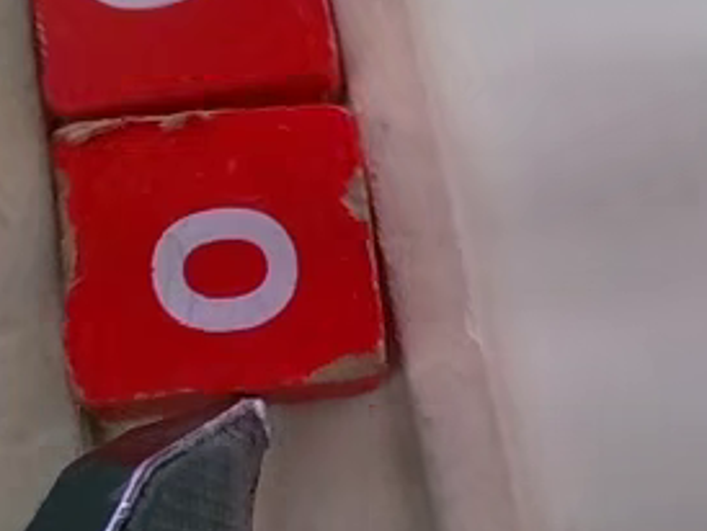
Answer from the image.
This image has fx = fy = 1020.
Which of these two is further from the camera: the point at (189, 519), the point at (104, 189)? the point at (104, 189)
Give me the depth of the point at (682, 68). 12.3 cm
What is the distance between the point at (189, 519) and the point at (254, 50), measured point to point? 5.7 cm
